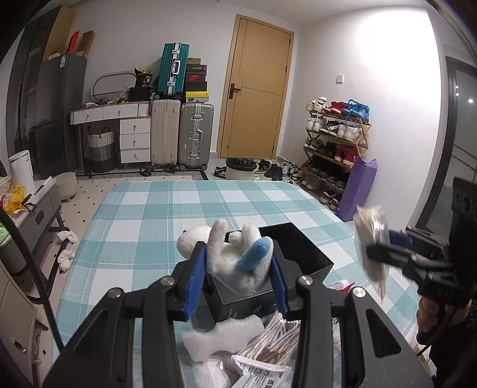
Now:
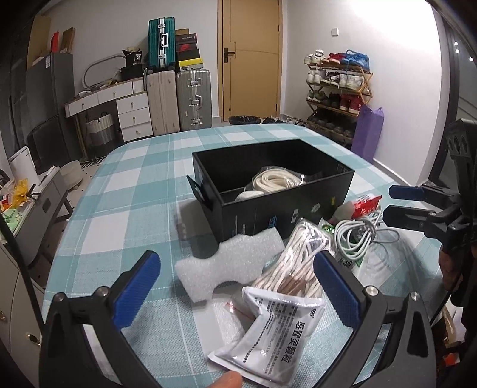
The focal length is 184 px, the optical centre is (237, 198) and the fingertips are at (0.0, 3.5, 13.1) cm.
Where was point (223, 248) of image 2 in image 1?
[219, 330]
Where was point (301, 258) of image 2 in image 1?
[277, 336]
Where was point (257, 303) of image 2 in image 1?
[241, 367]
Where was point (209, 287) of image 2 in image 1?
[207, 354]
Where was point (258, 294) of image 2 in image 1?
[243, 361]
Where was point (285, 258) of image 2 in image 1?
[265, 336]
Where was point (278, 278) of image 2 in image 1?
[258, 349]
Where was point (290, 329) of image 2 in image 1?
[263, 384]
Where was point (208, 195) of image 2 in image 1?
[209, 284]
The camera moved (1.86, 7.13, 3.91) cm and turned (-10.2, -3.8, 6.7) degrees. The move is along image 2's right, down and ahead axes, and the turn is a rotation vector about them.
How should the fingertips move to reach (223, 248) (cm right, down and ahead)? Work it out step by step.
Same point in image 1: (219, 330)
Lens distortion: too large to triangulate
Depth by eye ≈ 14.2 cm
Right of the camera = (x - centre x) * depth / focal length = (223 - 237) * 14.2 / 184 = -1.1 cm
Down from the camera = (y - centre y) * depth / focal length = (248 - 198) * 14.2 / 184 = 3.9 cm
Offset = (right, down, depth) - fingertips = (-1.1, 3.9, 14.2) - (0.0, 3.5, 13.1) = (-1.1, 0.4, 1.1) cm
Between the fingers? maybe
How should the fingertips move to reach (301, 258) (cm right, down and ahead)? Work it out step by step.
Same point in image 1: (277, 336)
Lens distortion: too large to triangulate
Depth by eye ≈ 15.3 cm
Right of the camera ≈ 5.8 cm
Down from the camera ≈ 5.4 cm
Offset = (right, down, depth) - fingertips = (5.8, 5.4, 15.3) - (0.0, 3.5, 13.1) = (5.8, 1.9, 2.2) cm
Between the fingers? no
